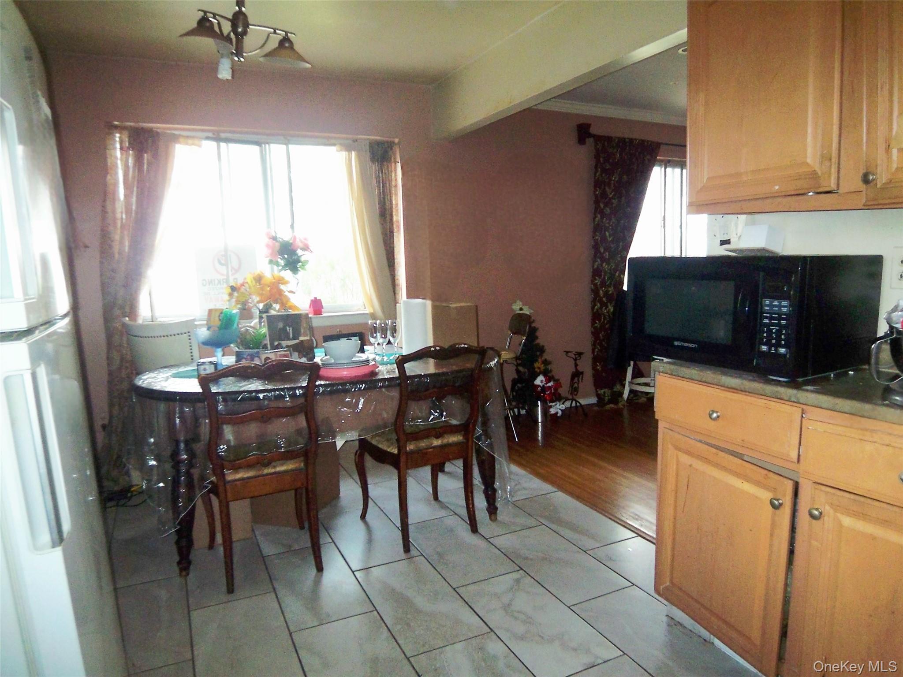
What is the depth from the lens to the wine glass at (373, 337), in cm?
299.6
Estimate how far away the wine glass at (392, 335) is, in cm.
299.4
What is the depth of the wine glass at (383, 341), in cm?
294.3
